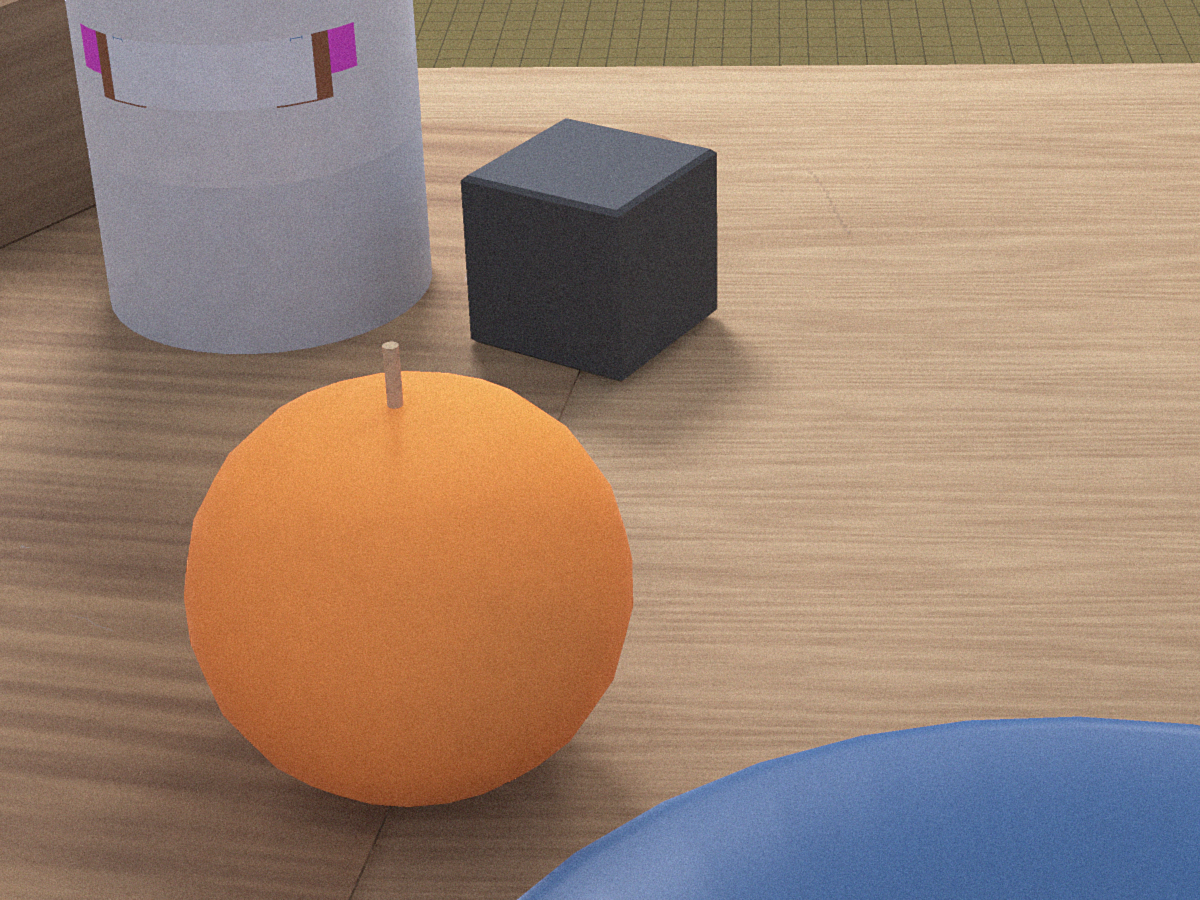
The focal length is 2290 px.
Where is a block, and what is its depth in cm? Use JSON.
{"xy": [591, 246], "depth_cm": 48.0}
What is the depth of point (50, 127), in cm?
56.5
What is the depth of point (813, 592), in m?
0.42
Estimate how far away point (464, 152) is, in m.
0.61
